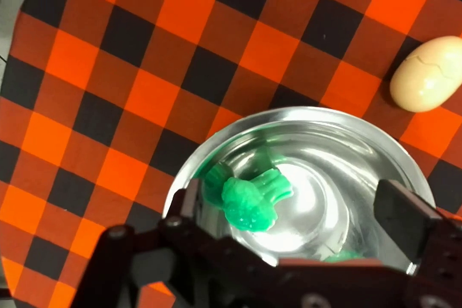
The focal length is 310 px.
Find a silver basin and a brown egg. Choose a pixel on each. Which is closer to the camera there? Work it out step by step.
Silver basin: at (305, 113), depth ≈ 21.0 cm
Brown egg: at (431, 74), depth ≈ 23.9 cm
Depths: 21.0 < 23.9
Closer to the camera: silver basin
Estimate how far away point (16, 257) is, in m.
0.339
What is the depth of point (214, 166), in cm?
25.1
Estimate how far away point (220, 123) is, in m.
0.296
